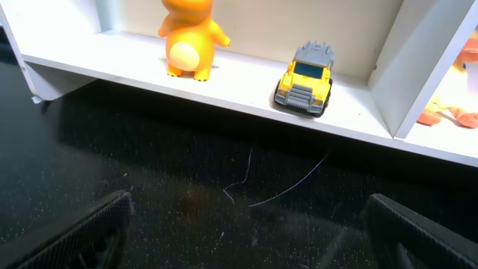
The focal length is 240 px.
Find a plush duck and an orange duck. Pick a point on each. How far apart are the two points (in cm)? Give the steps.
Plush duck: at (468, 120), depth ≈ 30.1 cm
Orange duck: at (190, 45), depth ≈ 30.4 cm
Offset across the image ≈ 36.1 cm
Depth offset = 30.4 − 30.1 = 0.3 cm
Distance = √(offset across the image² + depth offset²) = √(36.1² + 0.3²) = 36.1 cm
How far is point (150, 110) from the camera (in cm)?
43.2
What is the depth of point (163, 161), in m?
0.333
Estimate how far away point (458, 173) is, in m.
0.368
